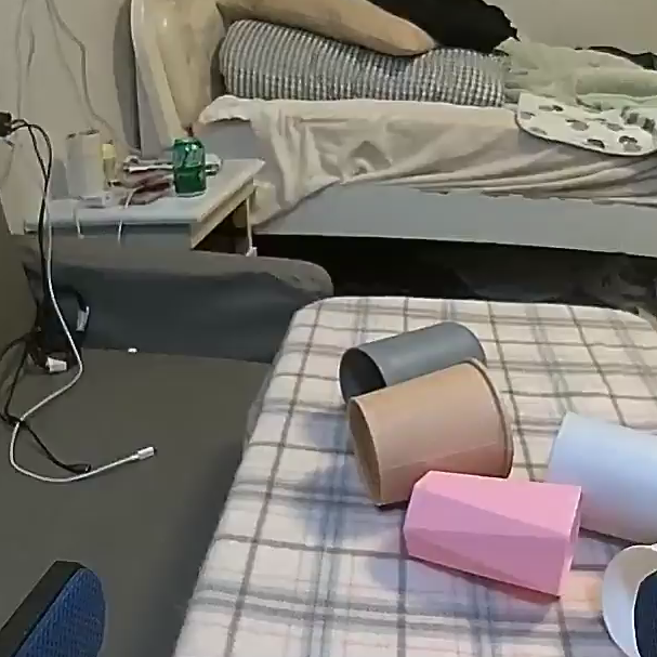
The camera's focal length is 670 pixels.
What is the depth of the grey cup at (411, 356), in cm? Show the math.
Physical size ≈ 11.5 cm
Opposite edges: (340, 377), (477, 337)
Size in pixels = √((477 - 340)² + (377 - 337)²) = 143 px
Depth = focal length × physical size / size in pixels = 670 × 11.5 / 143 = 53.9 cm
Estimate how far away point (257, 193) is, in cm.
170.0
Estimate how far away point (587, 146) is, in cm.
157.4
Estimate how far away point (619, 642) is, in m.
0.34
